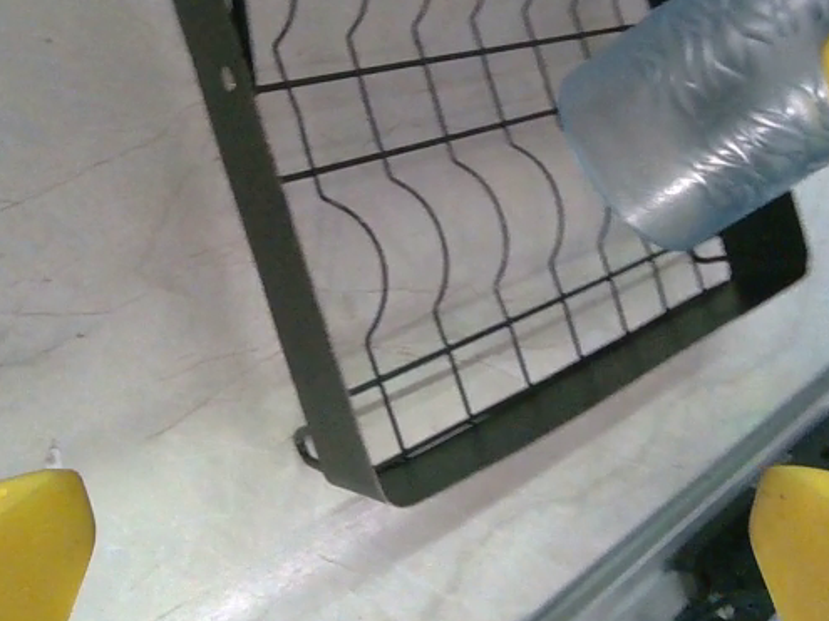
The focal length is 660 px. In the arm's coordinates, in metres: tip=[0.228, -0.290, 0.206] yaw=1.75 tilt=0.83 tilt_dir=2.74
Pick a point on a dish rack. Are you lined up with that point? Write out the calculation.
Dish rack: pixel (386, 10)
Going straight down, the gripper lands at: (165, 438)
Gap right in the picture ≈ 0.087 m
Gap up in the picture ≈ 0.202 m
Picture right, in the arm's axes = (cos(yaw), sin(yaw)) = (cos(1.75), sin(1.75)) = (-0.178, 0.984)
Picture up, in the arm's axes = (-sin(yaw), cos(yaw)) = (-0.984, -0.178)
Move = gap right × picture right + gap up × picture up = 0.087 × (-0.178, 0.984) + 0.202 × (-0.984, -0.178) = (-0.214, 0.050) m
Target = tip + move = (0.228, -0.290) + (-0.214, 0.050) = (0.014, -0.240) m
Distance to move = √((-0.214)² + 0.050²) = 0.220 m
Lined up (within 0.02 m)? 0.220 ≥ 0.02, so no
